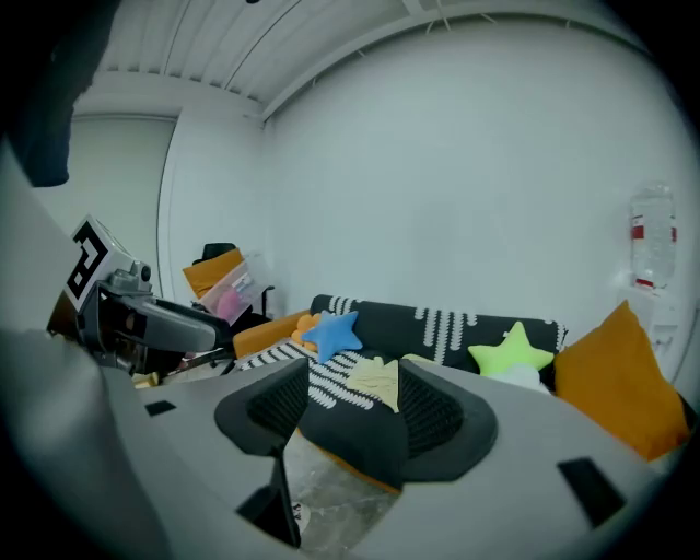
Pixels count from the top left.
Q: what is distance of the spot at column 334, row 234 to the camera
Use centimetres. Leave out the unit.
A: 115.6
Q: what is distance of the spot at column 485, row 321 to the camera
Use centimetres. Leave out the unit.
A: 65.6
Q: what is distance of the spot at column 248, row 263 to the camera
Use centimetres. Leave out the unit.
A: 122.7
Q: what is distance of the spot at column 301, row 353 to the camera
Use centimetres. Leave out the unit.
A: 91.2
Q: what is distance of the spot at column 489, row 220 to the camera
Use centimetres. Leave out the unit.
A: 61.8
